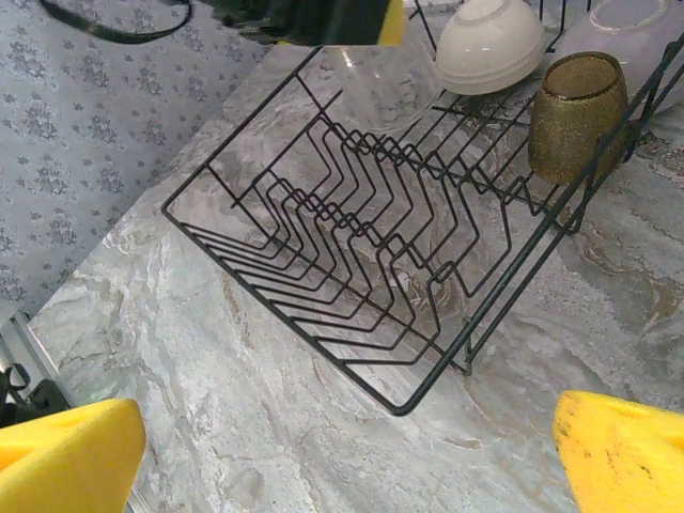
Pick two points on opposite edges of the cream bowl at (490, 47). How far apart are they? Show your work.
Actual size ≈ 10.7 cm
Edge pixels: (437, 47), (544, 47)
Apparent size = 544 - 437 = 107 px
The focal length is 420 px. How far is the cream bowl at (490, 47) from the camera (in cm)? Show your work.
Depth = focal length * actual size / apparent size = 420 * 10.7 / 107 = 42.0 cm
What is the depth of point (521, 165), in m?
0.403
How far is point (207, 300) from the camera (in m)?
0.490
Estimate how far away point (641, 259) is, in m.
0.309
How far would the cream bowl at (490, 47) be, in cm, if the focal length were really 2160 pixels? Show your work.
Depth = focal length * actual size / apparent size = 2160 * 10.7 / 107 = 216.0 cm
